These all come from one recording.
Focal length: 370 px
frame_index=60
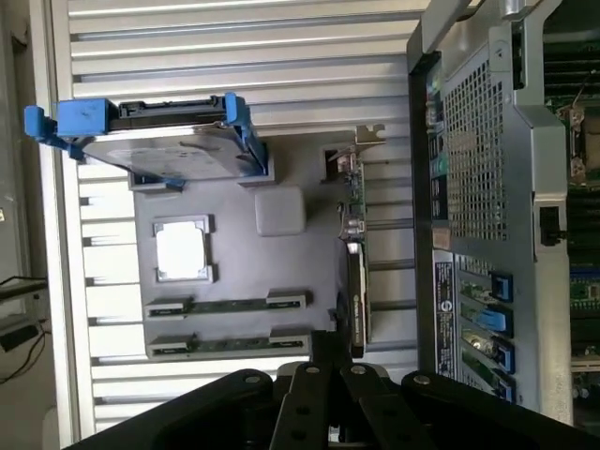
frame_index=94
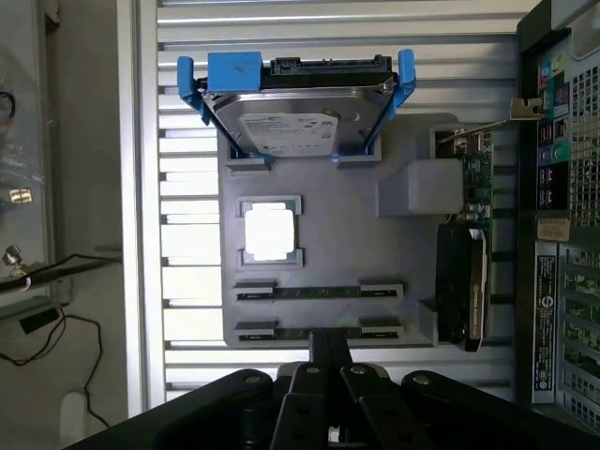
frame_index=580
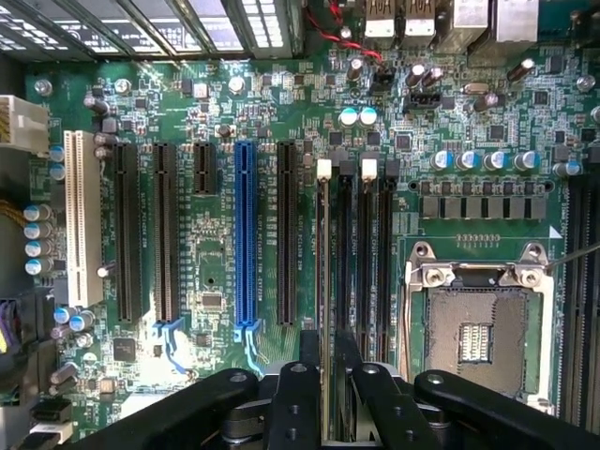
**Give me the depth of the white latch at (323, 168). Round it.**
17 centimetres

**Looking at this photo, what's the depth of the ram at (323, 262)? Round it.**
18 centimetres

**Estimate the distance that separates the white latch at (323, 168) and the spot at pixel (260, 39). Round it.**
6 centimetres

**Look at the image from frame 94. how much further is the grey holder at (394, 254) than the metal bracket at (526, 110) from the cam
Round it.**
12 centimetres

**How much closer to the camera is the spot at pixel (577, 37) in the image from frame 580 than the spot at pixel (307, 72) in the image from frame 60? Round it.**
18 centimetres

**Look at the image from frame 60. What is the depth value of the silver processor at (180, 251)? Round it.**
34 centimetres

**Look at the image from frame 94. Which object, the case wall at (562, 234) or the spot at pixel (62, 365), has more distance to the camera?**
the spot at pixel (62, 365)

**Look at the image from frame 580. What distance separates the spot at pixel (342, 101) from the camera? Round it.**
18 centimetres

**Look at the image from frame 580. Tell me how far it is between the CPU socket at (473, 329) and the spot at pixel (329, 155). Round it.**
11 centimetres

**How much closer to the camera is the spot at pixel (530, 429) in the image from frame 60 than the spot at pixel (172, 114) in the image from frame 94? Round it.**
27 centimetres

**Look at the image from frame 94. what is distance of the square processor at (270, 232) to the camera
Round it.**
32 centimetres

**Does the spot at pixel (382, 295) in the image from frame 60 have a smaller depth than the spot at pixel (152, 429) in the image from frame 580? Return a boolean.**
false

